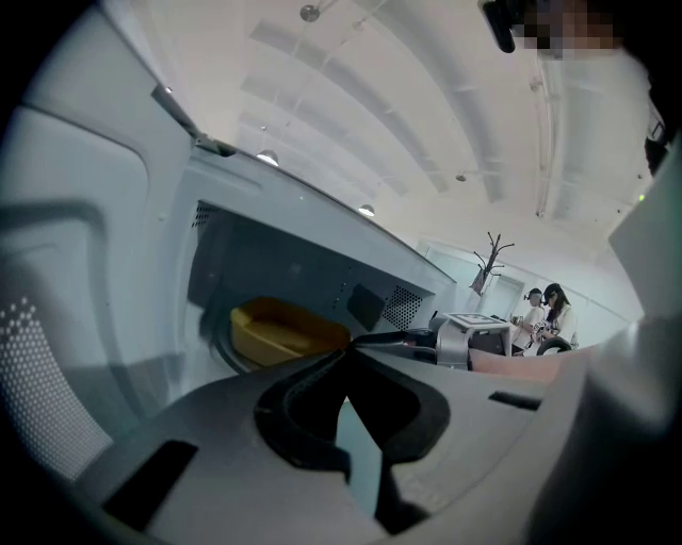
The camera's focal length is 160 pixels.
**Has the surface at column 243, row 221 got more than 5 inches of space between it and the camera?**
Yes.

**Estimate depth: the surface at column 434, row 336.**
6.6 inches.

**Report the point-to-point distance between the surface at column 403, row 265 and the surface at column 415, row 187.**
221.0 inches.

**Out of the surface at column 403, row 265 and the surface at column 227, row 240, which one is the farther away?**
The surface at column 227, row 240.

